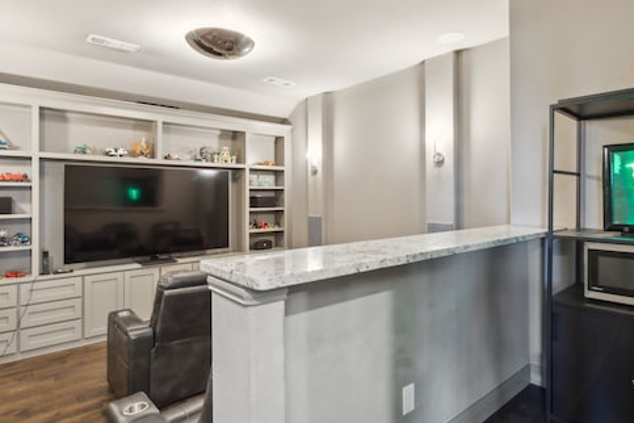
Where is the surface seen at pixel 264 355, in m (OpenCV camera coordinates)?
(-0.15, 0.42, 1.14)

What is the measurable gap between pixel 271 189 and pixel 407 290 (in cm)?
429

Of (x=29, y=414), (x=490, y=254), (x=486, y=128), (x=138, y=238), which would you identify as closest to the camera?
(x=490, y=254)

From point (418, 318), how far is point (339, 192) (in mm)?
3553

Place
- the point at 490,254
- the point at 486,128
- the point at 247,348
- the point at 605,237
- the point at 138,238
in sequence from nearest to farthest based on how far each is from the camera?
the point at 247,348 → the point at 605,237 → the point at 490,254 → the point at 486,128 → the point at 138,238

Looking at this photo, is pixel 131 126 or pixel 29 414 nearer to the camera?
pixel 29 414

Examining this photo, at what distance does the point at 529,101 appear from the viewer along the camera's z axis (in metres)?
2.60

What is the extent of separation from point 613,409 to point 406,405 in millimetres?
1044

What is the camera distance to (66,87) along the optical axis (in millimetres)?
4228

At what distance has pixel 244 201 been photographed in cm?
540

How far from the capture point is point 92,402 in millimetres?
2853

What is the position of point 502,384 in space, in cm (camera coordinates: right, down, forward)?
(111, 103, 229)

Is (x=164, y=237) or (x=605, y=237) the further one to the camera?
(x=164, y=237)

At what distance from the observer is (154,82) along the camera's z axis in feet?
14.9

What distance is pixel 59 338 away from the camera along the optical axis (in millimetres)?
3869

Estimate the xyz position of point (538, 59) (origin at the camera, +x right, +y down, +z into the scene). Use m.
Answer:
(1.53, -1.05, 2.54)

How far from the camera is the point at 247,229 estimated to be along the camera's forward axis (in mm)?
5361

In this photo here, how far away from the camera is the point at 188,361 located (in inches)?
103

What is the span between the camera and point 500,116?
347cm

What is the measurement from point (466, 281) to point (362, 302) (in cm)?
80

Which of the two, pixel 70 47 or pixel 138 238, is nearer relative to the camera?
pixel 70 47

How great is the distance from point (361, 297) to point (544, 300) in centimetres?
169

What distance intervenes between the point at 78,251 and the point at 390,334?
12.2 feet
